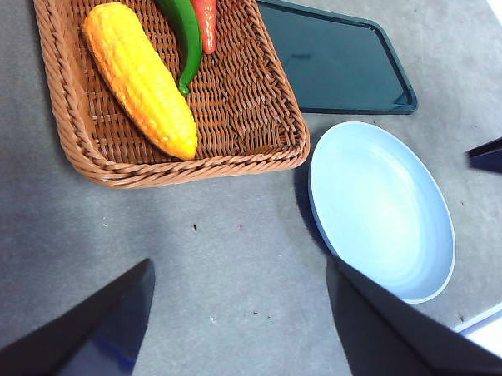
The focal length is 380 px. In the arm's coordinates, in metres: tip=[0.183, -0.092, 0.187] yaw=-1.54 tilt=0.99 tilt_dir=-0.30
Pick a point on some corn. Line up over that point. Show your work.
Corn: pixel (140, 78)
Spot straight below the gripper: (131, 344)
Error right in the picture: about -0.034 m (as if seen from straight overhead; perspective puts the point's pixel right of the landing spot)
Error up in the picture: about 0.169 m
Picture right, in the arm's axes = (cos(yaw), sin(yaw)) = (cos(-1.54), sin(-1.54)) = (0.031, -1.000)
Picture up, in the arm's axes = (-sin(yaw), cos(yaw)) = (1.000, 0.031)
Move = error right * picture right + error up * picture up = -0.034 * (0.031, -1.000) + 0.169 * (1.000, 0.031) = (0.168, 0.039) m
New position = tip + move = (0.183, -0.092) + (0.168, 0.039) = (0.351, -0.053) m
Length of the move = sqrt(0.168^2 + 0.039^2) = 0.172 m
Lined up before the move (within 0.02 m)? 0.172 >= 0.02, so no
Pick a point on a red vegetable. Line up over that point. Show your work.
Red vegetable: pixel (204, 11)
Spot straight below the gripper: (131, 344)
Error right in the picture: about 0.014 m
Error up in the picture: about 0.292 m
Picture right, in the arm's axes = (cos(yaw), sin(yaw)) = (cos(-1.54), sin(-1.54)) = (0.031, -1.000)
Picture up, in the arm's axes = (-sin(yaw), cos(yaw)) = (1.000, 0.031)
Move = error right * picture right + error up * picture up = 0.014 * (0.031, -1.000) + 0.292 * (1.000, 0.031) = (0.292, -0.005) m
New position = tip + move = (0.183, -0.092) + (0.292, -0.005) = (0.475, -0.097) m
Length of the move = sqrt(0.292^2 + (-0.005)^2) = 0.292 m
Lined up before the move (within 0.02 m)? 0.292 >= 0.02, so no
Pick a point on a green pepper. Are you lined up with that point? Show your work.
Green pepper: pixel (173, 19)
Spot straight below the gripper: (131, 344)
Error right in the picture: about -0.011 m (as if seen from straight overhead; perspective puts the point's pixel right of the landing spot)
Error up in the picture: about 0.278 m
Picture right, in the arm's axes = (cos(yaw), sin(yaw)) = (cos(-1.54), sin(-1.54)) = (0.031, -1.000)
Picture up, in the arm's axes = (-sin(yaw), cos(yaw)) = (1.000, 0.031)
Move = error right * picture right + error up * picture up = -0.011 * (0.031, -1.000) + 0.278 * (1.000, 0.031) = (0.278, 0.020) m
New position = tip + move = (0.183, -0.092) + (0.278, 0.020) = (0.461, -0.072) m
Length of the move = sqrt(0.278^2 + 0.020^2) = 0.279 m
Lined up (within 0.02 m)? 0.279 >= 0.02, so no
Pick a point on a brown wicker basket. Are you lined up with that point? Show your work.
Brown wicker basket: pixel (70, 118)
Spot straight below the gripper: (131, 344)
Error right in the picture: about -0.070 m
Error up in the picture: about 0.113 m
Picture right, in the arm's axes = (cos(yaw), sin(yaw)) = (cos(-1.54), sin(-1.54)) = (0.031, -1.000)
Picture up, in the arm's axes = (-sin(yaw), cos(yaw)) = (1.000, 0.031)
Move = error right * picture right + error up * picture up = -0.070 * (0.031, -1.000) + 0.113 * (1.000, 0.031) = (0.111, 0.074) m
New position = tip + move = (0.183, -0.092) + (0.111, 0.074) = (0.294, -0.018) m
Length of the move = sqrt(0.111^2 + 0.074^2) = 0.133 m
Lined up (within 0.02 m)? 0.133 >= 0.02, so no
